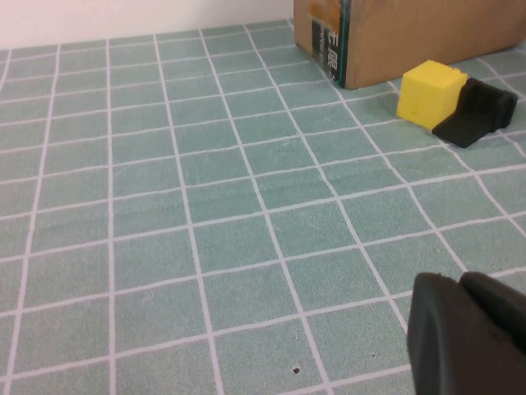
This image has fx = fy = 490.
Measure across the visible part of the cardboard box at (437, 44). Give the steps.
Real span ≈ 21.6 cm
Endpoints: (297, 44), (516, 44)
Span in the image = 516 − 297 = 219 px
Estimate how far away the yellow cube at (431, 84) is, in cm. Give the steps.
Real span ≈ 4.9 cm
Endpoints: (417, 123), (440, 63)
Span in the image = √((440 − 417)² + (123 − 63)²) = 64 px
Depth = focal length × real span ÷ span in the image = 490 × 4.9 ÷ 64 = 37.5 cm
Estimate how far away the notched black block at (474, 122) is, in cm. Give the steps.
Real span ≈ 5.0 cm
Endpoints: (458, 145), (498, 88)
Span in the image = √((498 − 458)² + (145 − 88)²) = 70 px
Depth = focal length × real span ÷ span in the image = 490 × 5.0 ÷ 70 = 35.0 cm
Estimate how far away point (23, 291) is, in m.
0.293
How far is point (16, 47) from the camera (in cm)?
57.2
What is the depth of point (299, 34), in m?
0.516
